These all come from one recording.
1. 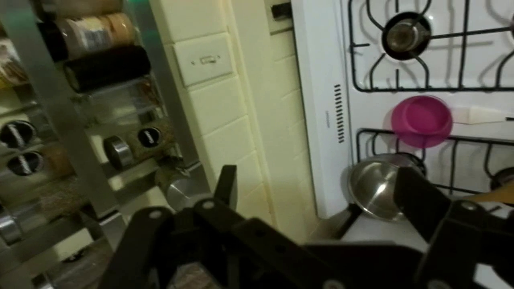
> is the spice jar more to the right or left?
Left
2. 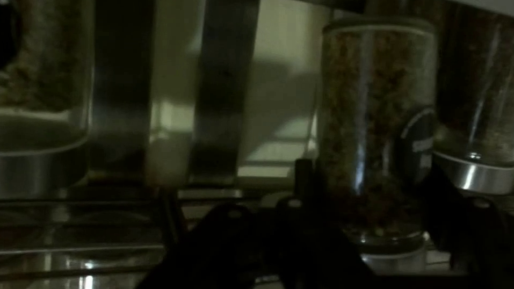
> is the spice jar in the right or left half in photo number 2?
Right
